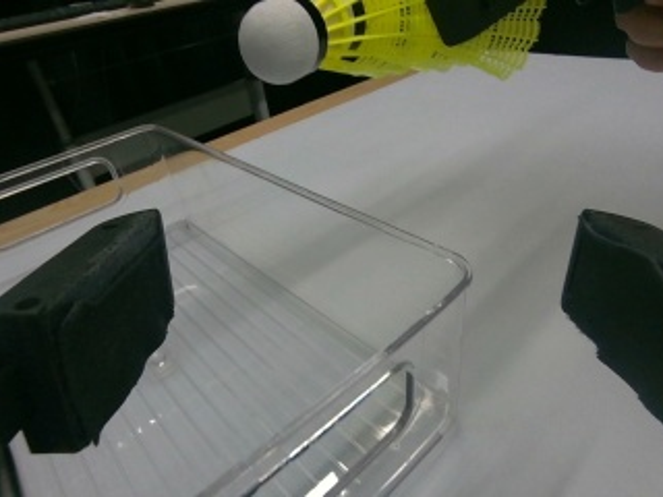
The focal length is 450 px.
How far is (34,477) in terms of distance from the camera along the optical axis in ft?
0.601

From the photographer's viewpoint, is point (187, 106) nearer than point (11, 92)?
No

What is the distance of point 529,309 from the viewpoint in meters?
0.230

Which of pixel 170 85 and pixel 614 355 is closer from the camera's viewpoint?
pixel 614 355

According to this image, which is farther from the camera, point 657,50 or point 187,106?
point 187,106

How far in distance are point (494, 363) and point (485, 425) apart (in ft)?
0.109

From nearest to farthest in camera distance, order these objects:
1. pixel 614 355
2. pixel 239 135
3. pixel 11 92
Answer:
1. pixel 614 355
2. pixel 239 135
3. pixel 11 92

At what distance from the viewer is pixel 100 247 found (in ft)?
0.265

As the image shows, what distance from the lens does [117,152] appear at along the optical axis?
0.301m

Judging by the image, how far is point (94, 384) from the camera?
71mm

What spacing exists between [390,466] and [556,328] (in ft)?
0.360

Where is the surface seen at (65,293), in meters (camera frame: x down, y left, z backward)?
(0.006, 0.039, -0.066)

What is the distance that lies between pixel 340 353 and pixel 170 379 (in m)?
0.083

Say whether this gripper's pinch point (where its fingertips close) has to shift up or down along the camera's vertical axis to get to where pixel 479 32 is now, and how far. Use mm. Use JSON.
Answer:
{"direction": "up", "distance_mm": 90}

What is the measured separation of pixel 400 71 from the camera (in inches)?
7.61

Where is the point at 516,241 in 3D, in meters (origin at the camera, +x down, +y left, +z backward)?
(-0.005, -0.117, -0.281)

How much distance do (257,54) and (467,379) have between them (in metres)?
0.158

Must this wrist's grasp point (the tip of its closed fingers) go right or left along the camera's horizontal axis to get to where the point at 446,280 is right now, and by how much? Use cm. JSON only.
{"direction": "right", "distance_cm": 2.5}

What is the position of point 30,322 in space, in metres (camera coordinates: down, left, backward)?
(0.010, 0.040, -0.060)

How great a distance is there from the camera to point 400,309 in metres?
0.240

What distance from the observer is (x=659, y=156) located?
35.6cm

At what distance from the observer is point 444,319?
0.128m

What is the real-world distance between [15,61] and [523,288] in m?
1.132

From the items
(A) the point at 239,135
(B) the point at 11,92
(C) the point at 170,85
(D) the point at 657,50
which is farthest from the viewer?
(C) the point at 170,85

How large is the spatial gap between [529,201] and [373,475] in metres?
0.231

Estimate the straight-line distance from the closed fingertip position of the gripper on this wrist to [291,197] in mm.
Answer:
97

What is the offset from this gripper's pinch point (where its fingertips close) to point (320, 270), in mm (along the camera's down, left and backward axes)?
(9, 17, -119)
